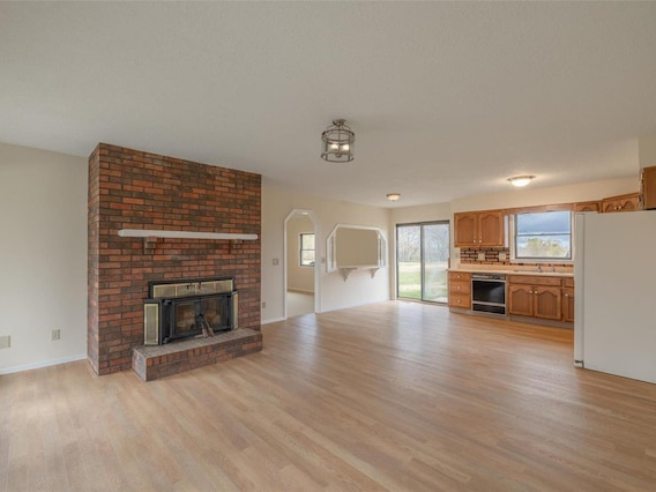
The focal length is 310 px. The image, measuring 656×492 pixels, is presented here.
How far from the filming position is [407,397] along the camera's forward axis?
2895mm

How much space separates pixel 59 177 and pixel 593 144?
20.3ft

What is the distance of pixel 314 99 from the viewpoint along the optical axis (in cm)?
247

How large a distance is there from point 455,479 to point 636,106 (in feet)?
10.6

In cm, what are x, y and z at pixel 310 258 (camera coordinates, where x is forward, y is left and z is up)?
(1012, 59, -39)

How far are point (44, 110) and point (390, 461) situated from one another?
151 inches

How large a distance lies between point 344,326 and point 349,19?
480cm

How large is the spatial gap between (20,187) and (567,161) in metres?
6.69

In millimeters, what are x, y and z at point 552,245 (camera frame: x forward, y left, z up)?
(6107, -4299, 12)

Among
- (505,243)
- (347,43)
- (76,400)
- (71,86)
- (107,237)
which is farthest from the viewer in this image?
(505,243)

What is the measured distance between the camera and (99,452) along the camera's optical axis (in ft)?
6.88

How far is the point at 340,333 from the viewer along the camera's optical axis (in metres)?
5.17

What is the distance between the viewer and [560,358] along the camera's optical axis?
13.1 feet

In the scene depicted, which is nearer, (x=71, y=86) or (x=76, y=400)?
(x=71, y=86)

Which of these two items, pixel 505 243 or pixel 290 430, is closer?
pixel 290 430

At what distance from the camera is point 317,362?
381cm

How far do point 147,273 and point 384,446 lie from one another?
10.4 feet

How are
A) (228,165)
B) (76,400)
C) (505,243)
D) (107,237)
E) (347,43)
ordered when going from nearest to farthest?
(347,43), (76,400), (107,237), (228,165), (505,243)

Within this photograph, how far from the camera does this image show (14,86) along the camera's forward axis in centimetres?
221

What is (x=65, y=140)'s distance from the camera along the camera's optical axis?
10.7ft

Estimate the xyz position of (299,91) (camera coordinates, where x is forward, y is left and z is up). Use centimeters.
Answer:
(234, 21, 115)

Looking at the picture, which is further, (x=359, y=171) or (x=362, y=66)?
(x=359, y=171)

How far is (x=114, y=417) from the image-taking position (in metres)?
2.53
